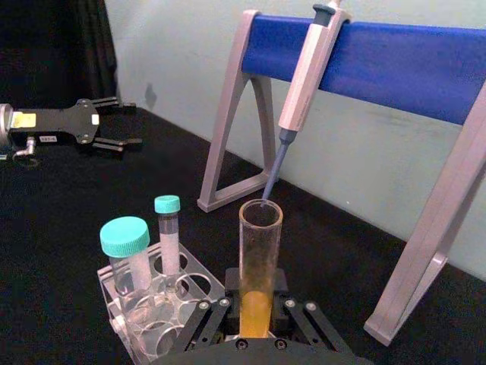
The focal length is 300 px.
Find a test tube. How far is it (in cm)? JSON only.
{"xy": [262, 237], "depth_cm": 11.6}
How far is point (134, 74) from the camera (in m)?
0.862
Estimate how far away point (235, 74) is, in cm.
38.5
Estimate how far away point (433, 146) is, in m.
0.360
